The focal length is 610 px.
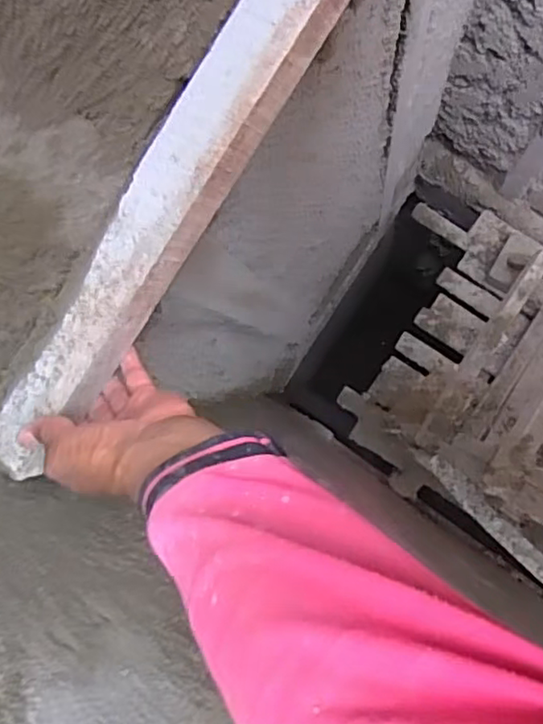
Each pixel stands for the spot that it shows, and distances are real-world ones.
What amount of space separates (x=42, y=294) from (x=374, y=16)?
0.563 meters

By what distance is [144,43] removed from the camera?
36.1 centimetres

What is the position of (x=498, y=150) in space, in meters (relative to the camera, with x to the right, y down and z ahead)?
(0.689, -0.643, 1.699)

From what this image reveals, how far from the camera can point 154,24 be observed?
1.167ft

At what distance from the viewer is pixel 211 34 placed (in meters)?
0.409

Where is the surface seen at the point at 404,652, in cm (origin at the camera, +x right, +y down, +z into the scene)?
(4.6, 9.3, 22.1)

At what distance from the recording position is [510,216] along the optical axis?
79.73 inches

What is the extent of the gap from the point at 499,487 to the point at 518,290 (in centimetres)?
59.7

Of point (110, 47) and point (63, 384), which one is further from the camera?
point (63, 384)

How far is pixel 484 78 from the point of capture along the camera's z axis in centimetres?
139.7

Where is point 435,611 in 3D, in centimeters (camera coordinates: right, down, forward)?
(6.0, 8.6, 23.3)

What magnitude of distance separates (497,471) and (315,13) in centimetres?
85.9

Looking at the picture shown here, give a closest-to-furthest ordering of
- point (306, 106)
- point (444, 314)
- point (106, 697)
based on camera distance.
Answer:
point (106, 697) < point (306, 106) < point (444, 314)

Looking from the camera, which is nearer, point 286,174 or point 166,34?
point 166,34

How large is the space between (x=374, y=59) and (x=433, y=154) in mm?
1218

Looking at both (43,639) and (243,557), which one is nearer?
(243,557)

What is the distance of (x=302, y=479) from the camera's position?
1.058 ft

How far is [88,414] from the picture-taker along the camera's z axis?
524 mm

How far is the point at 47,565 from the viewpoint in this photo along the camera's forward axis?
0.522 meters

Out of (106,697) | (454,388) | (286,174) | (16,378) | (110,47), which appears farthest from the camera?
(454,388)

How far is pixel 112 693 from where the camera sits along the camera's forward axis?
452 millimetres

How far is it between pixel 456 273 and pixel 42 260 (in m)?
1.656

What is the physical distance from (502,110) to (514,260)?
460mm
